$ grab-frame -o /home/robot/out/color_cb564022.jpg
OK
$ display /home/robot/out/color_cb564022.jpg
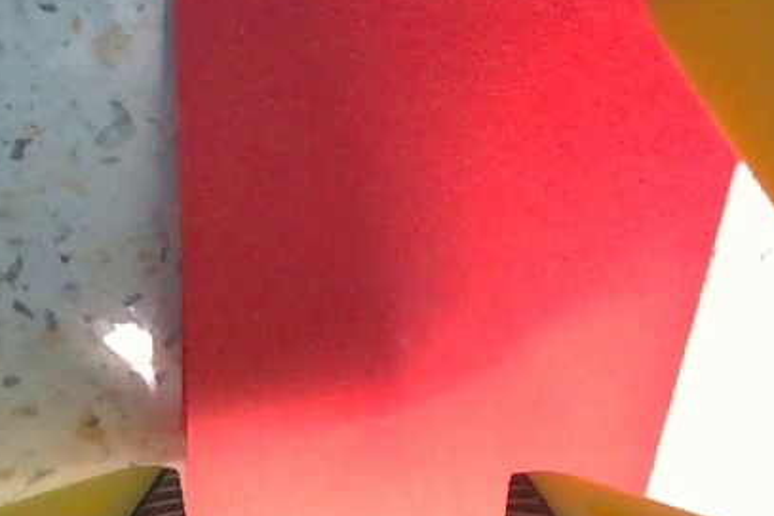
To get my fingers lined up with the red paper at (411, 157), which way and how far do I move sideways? 0.8 cm to the right to line up with the red paper at (411, 157).
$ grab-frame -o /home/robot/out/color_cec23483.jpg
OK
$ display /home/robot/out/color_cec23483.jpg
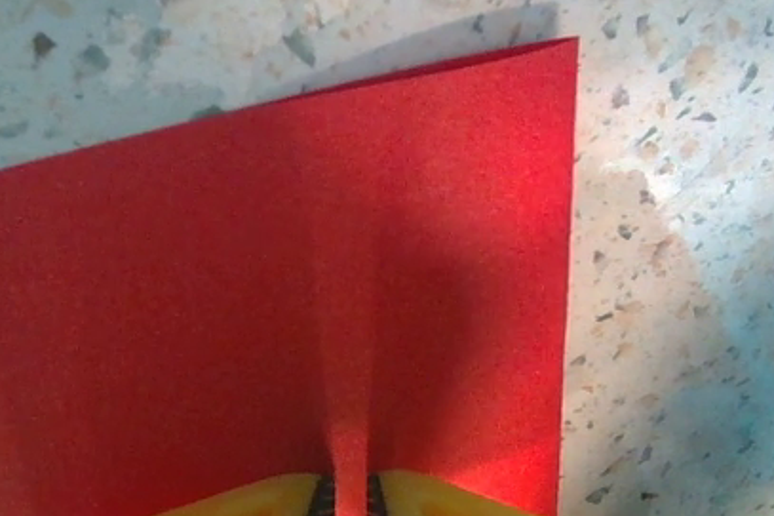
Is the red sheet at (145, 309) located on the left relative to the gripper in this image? Yes
